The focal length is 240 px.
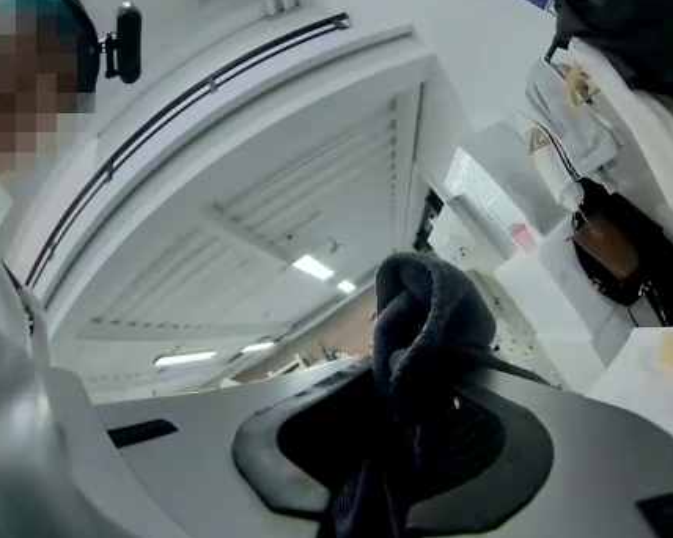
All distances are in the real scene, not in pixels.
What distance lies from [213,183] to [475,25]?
5.737 ft

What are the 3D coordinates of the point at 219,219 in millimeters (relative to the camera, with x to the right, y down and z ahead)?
(-956, -377, 1889)

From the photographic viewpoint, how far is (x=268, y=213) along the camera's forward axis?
7.733ft

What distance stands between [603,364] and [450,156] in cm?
178.3

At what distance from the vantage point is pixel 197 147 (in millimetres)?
1338

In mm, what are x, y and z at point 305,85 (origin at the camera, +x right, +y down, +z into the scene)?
(-247, -1113, 1255)

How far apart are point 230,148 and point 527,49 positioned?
5.314ft

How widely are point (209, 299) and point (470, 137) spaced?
3.441m

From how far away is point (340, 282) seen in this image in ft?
17.378

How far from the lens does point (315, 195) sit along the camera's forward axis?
2492mm

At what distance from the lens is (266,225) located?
8.200ft

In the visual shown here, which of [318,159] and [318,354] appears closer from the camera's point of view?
[318,159]

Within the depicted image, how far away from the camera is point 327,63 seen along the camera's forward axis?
1.249 metres

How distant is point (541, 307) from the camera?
3.060 ft

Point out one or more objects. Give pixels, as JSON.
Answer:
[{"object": "cloth", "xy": [415, 304]}]

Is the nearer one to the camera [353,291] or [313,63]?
[313,63]

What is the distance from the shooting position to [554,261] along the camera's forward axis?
0.749m

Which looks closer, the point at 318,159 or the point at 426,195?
the point at 318,159
